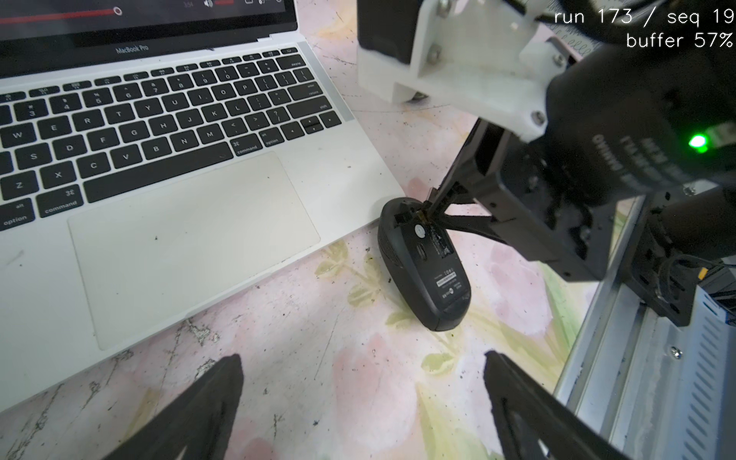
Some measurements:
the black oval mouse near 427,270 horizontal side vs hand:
right
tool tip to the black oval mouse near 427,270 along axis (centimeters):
8.7
